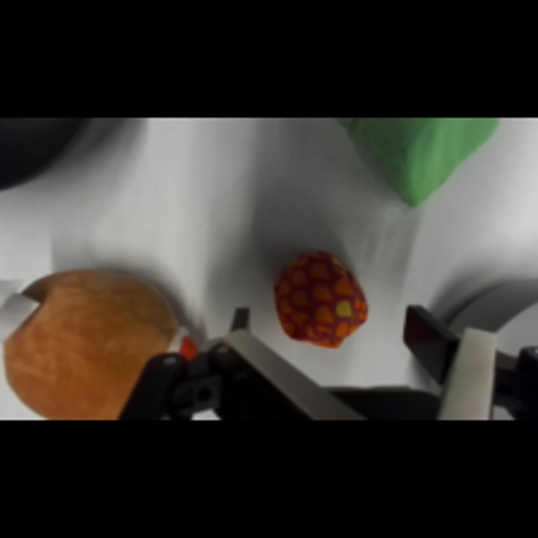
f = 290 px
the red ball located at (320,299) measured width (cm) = 6.1
